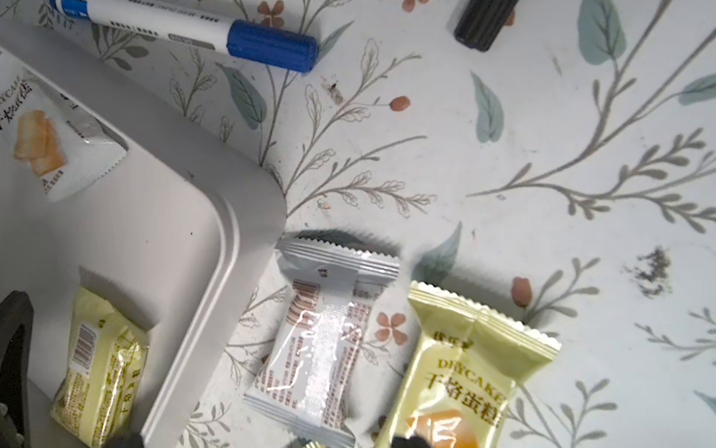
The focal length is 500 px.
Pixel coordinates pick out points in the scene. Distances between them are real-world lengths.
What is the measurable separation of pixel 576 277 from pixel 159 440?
0.187 meters

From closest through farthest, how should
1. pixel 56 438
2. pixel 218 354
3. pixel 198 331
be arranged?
pixel 198 331 → pixel 218 354 → pixel 56 438

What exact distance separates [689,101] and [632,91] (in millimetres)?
17

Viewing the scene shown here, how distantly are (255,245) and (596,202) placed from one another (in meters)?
0.131

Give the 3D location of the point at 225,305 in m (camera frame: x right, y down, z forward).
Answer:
(-0.056, 0.031, 0.203)

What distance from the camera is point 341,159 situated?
22.2 centimetres

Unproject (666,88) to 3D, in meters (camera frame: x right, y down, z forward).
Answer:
(0.105, -0.045, 0.192)

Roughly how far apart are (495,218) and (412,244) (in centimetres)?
3.5

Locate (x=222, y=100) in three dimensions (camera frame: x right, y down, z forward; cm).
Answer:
(-6.6, -5.5, 22.8)

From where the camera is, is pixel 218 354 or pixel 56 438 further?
pixel 56 438

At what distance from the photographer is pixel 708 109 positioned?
0.191 metres

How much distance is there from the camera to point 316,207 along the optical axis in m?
0.229

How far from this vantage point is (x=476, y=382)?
8.20 inches

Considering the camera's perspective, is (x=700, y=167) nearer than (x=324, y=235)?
Yes

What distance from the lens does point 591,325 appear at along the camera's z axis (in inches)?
8.38

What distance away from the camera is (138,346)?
24.5 centimetres

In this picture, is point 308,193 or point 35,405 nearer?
point 308,193

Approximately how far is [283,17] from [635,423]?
0.206 m

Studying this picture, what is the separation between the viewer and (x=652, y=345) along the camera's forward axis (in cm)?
20.9

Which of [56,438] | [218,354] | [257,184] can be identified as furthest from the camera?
[56,438]

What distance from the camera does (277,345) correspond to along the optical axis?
224 millimetres

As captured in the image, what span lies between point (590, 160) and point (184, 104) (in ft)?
0.578

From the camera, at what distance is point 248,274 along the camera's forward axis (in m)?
0.213
